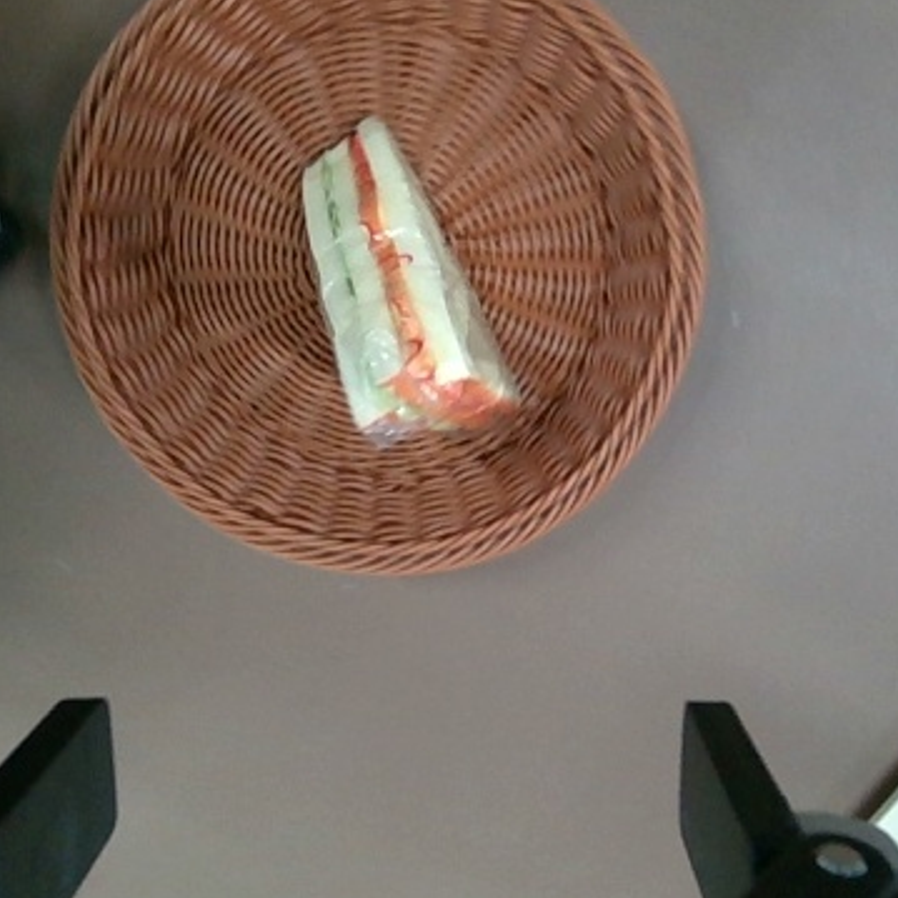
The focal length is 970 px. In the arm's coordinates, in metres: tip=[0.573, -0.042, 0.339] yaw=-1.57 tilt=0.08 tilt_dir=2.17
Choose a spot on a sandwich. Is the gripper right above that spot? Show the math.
Sandwich: pixel (401, 291)
Going straight down, the gripper lands at: (481, 408)
Gap right in the picture ≈ -0.030 m
Gap up in the picture ≈ 0.048 m
Picture right, in the arm's axes = (cos(yaw), sin(yaw)) = (cos(-1.57), sin(-1.57)) = (0.001, -1.000)
Picture up, in the arm's axes = (-sin(yaw), cos(yaw)) = (1.000, 0.001)
Move = gap right · picture right + gap up · picture up = -0.030 · (0.001, -1.000) + 0.048 · (1.000, 0.001) = (0.048, 0.030) m
Goal = tip + move = (0.573, -0.042) + (0.048, 0.030) = (0.621, -0.012) m
Length of the move = √(0.048² + 0.030²) = 0.057 m
Lined up (within 0.02 m)? 0.057 ≥ 0.02, so no
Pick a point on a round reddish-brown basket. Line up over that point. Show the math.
Round reddish-brown basket: pixel (173, 418)
Going straight down, the gripper lands at: (481, 408)
Gap right in the picture ≈ -0.152 m
Gap up in the picture ≈ -0.019 m
Picture right, in the arm's axes = (cos(yaw), sin(yaw)) = (cos(-1.57), sin(-1.57)) = (0.001, -1.000)
Picture up, in the arm's axes = (-sin(yaw), cos(yaw)) = (1.000, 0.001)
Move = gap right · picture right + gap up · picture up = -0.152 · (0.001, -1.000) + (-0.019) · (1.000, 0.001) = (-0.019, 0.152) m
Goal = tip + move = (0.573, -0.042) + (-0.019, 0.152) = (0.554, 0.110) m
Length of the move = √((-0.019)² + 0.152²) = 0.153 m
Lined up before moving (within 0.02 m)? 0.153 ≥ 0.02, so no
